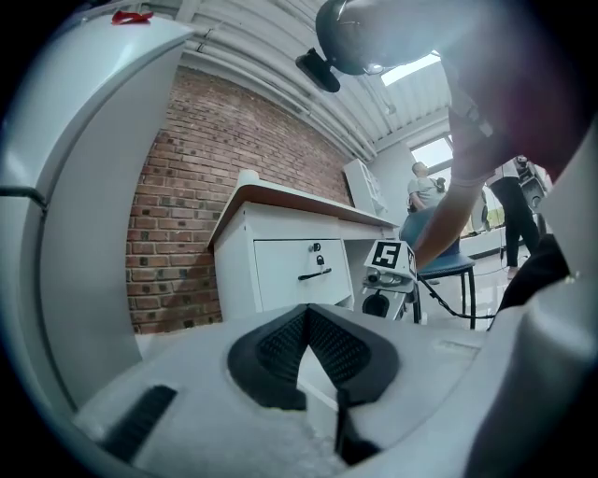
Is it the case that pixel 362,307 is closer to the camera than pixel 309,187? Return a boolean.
true
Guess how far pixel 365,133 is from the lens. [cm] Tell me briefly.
229 cm, roughly.
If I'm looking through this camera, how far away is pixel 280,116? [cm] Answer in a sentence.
The depth is 132 cm.
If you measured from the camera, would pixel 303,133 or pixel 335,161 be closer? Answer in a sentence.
Pixel 303,133 is the nearer one.
